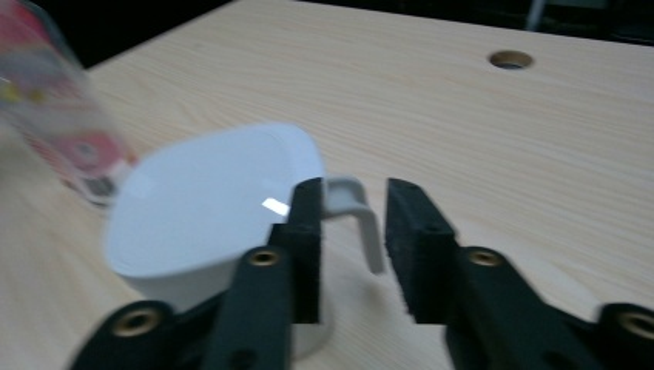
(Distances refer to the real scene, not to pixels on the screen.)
Between the point at [529, 204] and the point at [579, 77], how far is it?
199 millimeters

Is the point at [579, 77] more in the foreground than the point at [97, 193]?
No

How far is the point at [605, 116] to the point at [97, 193]?
440 millimeters

Which sits further from the lens, the point at [605, 116] or the point at [529, 204]?
The point at [605, 116]

